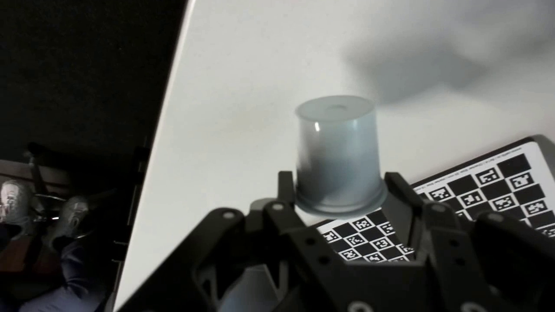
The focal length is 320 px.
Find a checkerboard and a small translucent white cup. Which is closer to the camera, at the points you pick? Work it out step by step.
Checkerboard: at (473, 195), depth ≈ 28.8 cm
Small translucent white cup: at (338, 151), depth ≈ 13.8 cm
Comparison: 13.8 < 28.8
Answer: small translucent white cup
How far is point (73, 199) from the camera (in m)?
1.594
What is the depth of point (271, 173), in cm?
26.1
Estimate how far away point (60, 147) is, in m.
1.547
